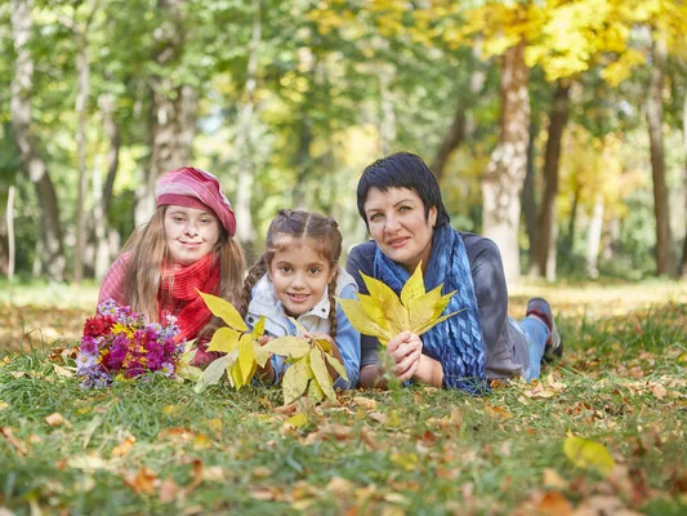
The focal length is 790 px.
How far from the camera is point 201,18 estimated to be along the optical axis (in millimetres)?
12417

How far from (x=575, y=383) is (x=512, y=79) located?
28.2 feet

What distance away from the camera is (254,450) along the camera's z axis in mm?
2536

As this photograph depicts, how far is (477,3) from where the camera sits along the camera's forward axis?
980 centimetres

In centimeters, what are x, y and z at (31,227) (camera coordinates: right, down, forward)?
(-955, -93, 2405)

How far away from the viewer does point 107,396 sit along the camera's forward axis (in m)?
3.17

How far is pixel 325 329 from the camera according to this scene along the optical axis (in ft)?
12.3

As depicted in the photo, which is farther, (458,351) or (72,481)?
(458,351)

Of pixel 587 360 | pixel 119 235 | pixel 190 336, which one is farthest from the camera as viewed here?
pixel 119 235

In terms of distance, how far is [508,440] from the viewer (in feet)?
8.66

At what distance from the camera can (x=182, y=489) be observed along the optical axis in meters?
2.18

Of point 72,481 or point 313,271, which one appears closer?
point 72,481

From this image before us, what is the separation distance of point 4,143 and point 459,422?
17759 mm

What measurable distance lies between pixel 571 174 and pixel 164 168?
1518 cm

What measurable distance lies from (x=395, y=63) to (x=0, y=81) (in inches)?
298

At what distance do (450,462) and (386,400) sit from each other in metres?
1.10

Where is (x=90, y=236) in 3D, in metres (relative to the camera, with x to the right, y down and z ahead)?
(-6.34, -0.53, 19.73)

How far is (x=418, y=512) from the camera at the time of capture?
6.41ft

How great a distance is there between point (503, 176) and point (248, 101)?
18.5ft

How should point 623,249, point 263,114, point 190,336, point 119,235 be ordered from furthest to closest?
point 623,249 > point 119,235 > point 263,114 > point 190,336

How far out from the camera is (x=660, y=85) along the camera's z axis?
13578mm

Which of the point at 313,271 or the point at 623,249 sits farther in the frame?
the point at 623,249

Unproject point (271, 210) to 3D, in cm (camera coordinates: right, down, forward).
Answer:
(-262, -171, 2858)
